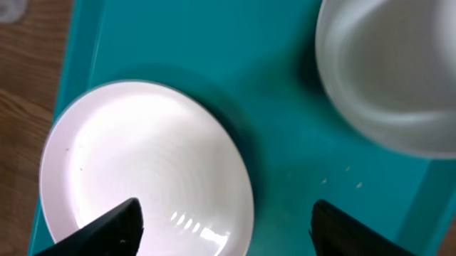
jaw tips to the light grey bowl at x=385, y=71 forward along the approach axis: 3.5 inches
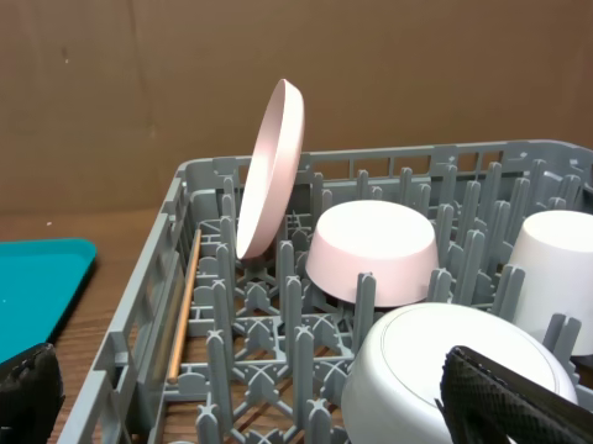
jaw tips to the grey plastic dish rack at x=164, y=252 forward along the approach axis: 8.9 inches
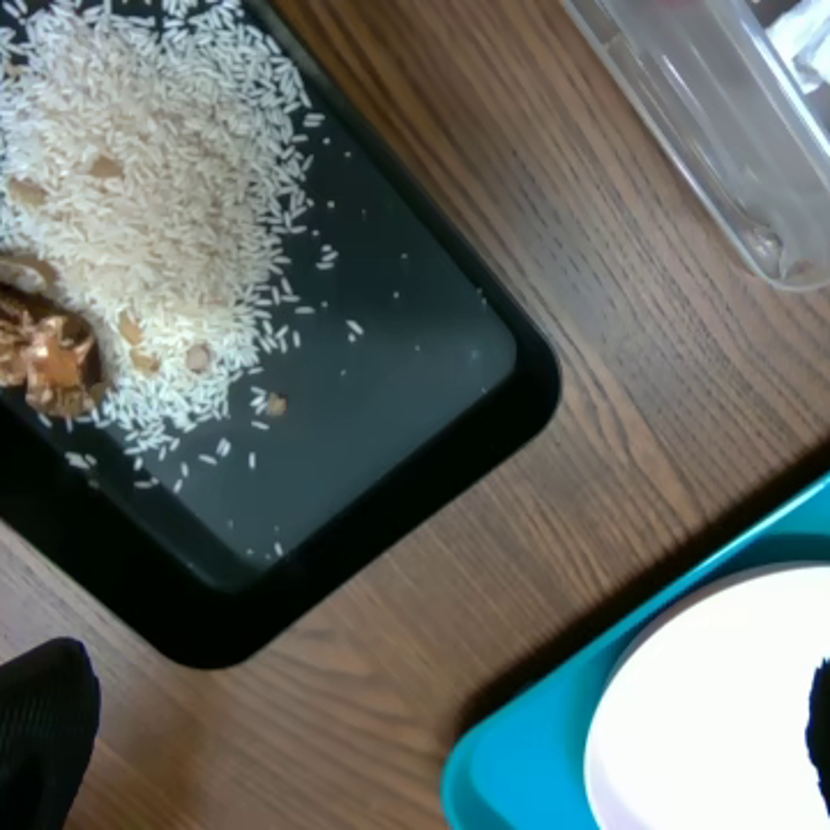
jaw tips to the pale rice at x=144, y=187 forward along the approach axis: 7.8 inches
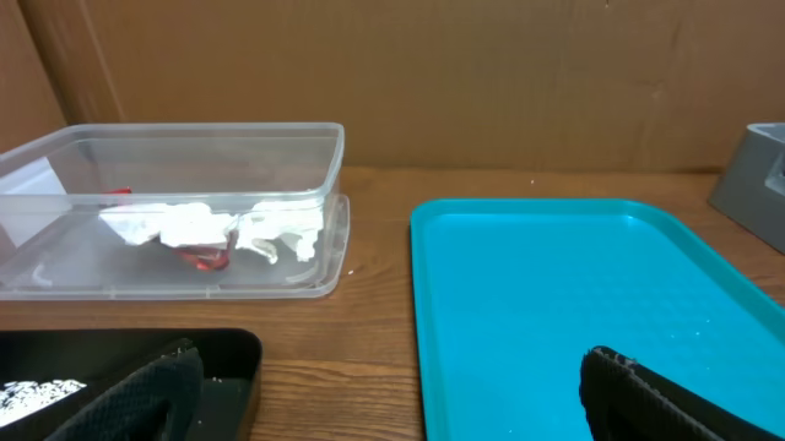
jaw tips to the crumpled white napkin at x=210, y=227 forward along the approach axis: 8.5 inches
